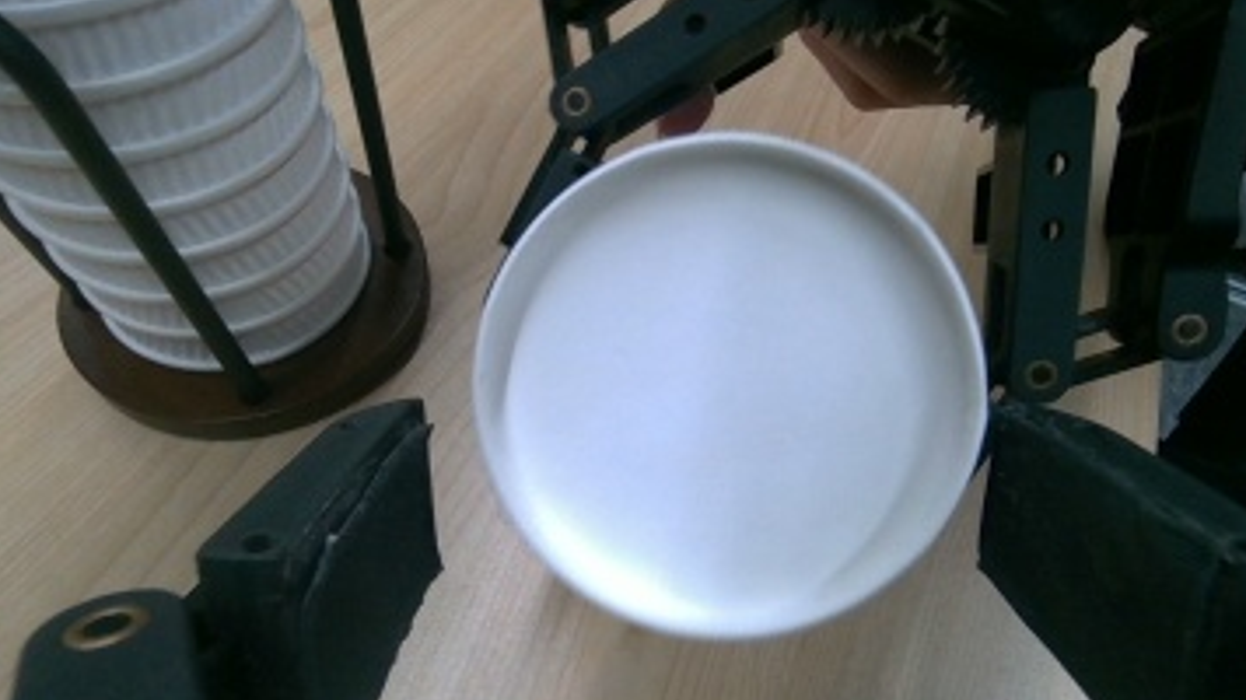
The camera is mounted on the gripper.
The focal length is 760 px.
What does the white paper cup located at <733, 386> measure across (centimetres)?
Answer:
5.7 centimetres, roughly.
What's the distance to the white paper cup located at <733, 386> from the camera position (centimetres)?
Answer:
8.8 centimetres from the camera.
